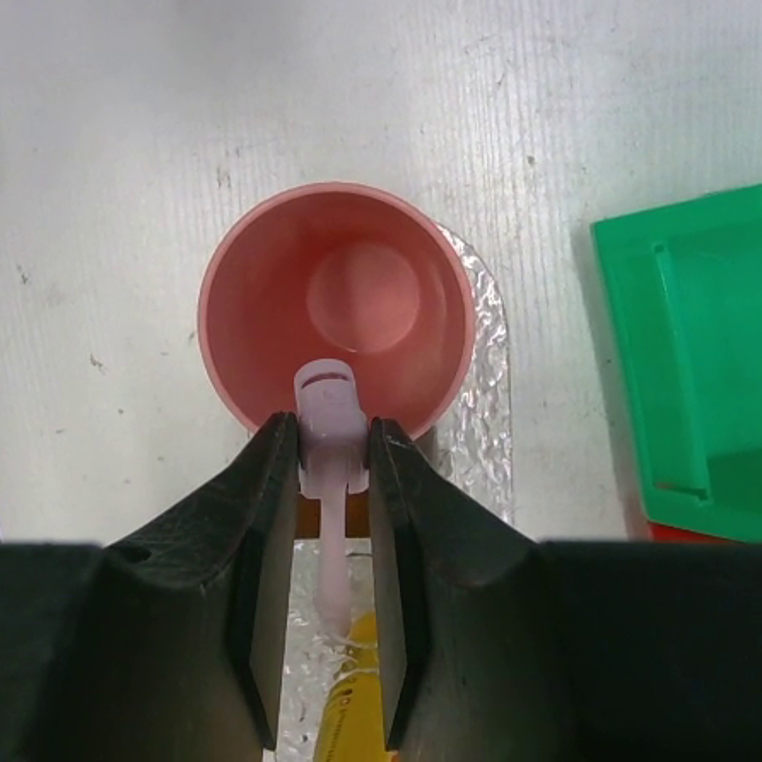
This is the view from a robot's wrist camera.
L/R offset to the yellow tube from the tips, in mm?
Right: 5 millimeters.

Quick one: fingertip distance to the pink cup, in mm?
149 millimeters.

